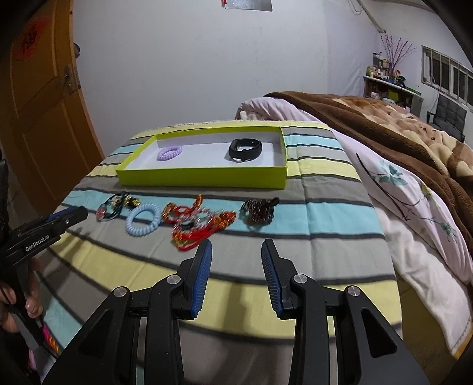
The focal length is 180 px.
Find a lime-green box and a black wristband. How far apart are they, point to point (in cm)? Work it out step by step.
Lime-green box: pixel (204, 146), depth ≈ 35.9 cm
Black wristband: pixel (250, 154), depth ≈ 28.8 cm
Gap across the image ≈ 9.5 cm
Depth gap = 35.9 − 28.8 = 7.1 cm
Straight-line distance = √(gap across the image² + depth gap²) = √(9.5² + 7.1²) = 11.9 cm
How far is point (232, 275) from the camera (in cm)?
15.4
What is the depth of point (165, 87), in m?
1.057
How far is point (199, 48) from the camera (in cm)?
94.7
